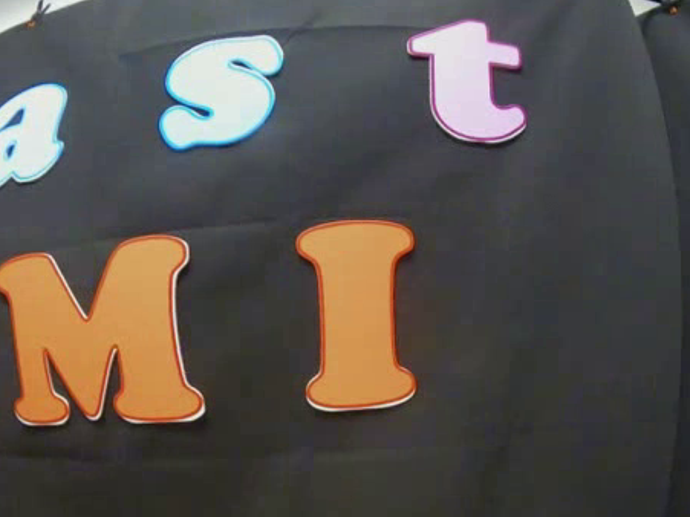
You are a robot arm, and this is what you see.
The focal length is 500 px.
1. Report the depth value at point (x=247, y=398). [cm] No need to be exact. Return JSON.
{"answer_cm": 69}
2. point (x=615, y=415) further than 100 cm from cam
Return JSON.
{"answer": false}
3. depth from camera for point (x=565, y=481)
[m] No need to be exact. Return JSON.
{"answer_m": 0.67}
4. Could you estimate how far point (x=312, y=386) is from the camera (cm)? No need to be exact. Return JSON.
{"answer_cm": 69}
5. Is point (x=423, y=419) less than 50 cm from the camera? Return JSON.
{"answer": false}
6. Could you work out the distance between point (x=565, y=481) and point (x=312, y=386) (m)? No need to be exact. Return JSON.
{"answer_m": 0.46}
